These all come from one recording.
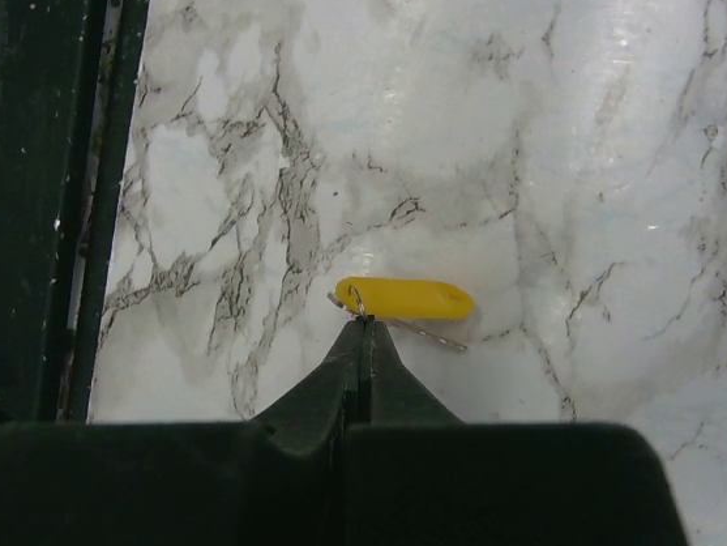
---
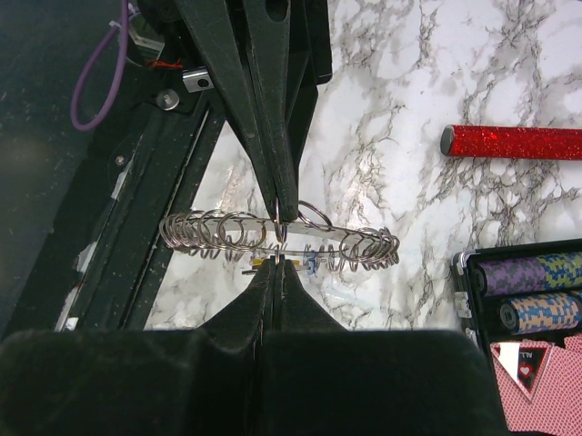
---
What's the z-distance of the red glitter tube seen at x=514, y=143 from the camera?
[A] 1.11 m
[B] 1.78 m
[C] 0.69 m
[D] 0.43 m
D
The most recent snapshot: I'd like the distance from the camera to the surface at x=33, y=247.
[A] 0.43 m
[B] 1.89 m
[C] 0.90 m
A
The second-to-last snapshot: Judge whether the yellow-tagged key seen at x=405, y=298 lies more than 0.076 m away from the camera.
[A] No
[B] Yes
B
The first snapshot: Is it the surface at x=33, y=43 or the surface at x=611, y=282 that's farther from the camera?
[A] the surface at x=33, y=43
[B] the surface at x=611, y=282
A
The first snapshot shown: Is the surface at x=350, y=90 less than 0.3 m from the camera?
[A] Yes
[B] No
A
